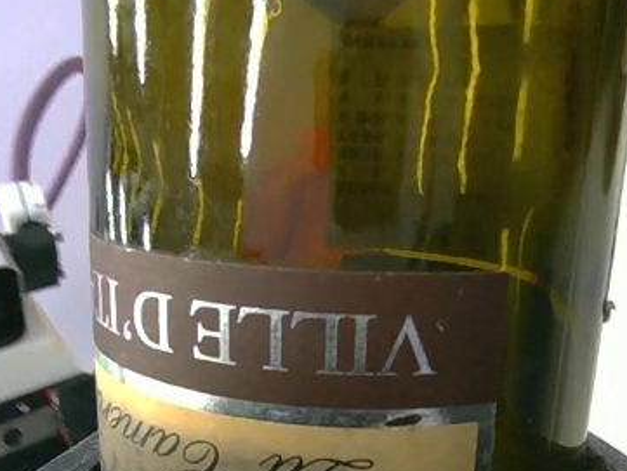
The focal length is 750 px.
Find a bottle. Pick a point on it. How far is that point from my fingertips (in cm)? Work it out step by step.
Where the fingertips would meet: at (342, 429), depth ≈ 15.0 cm
Bottle: at (362, 80), depth ≈ 7.6 cm
Ahead = object depth - fingertip depth = 7.6 - 15.0 = -7.4 cm
Right of the fingertips ≈ 0.3 cm
Down from the fingertips ≈ -4.3 cm
Distance = sqrt(ahead^2 + right^2 + down^2) = sqrt((-7.4)^2 + 0.3^2 + (-4.3)^2) = 8.6 cm
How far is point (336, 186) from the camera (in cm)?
7.7
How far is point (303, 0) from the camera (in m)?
0.074
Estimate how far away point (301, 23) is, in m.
0.075
